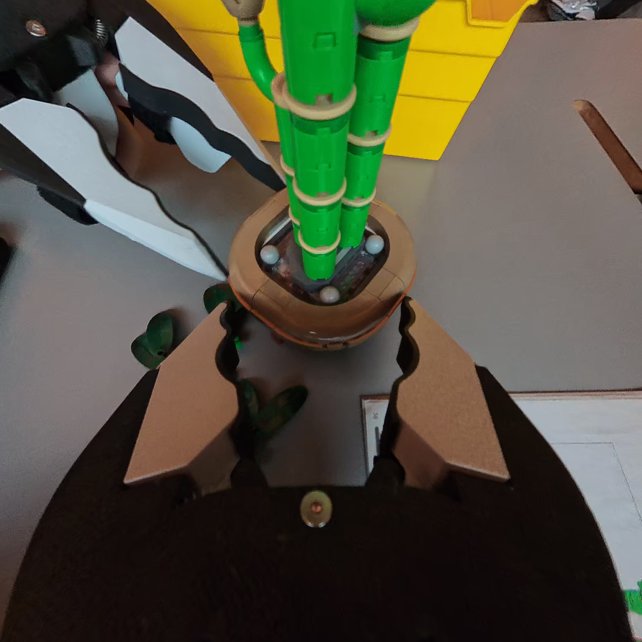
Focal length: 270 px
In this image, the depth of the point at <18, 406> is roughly 16.1 cm.
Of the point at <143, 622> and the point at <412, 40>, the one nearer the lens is the point at <143, 622>.
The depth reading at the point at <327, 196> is 8.1 cm.
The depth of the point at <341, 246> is 13.3 cm.
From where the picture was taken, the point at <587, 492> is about 14.5 cm away.
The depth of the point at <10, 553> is 13.4 cm.
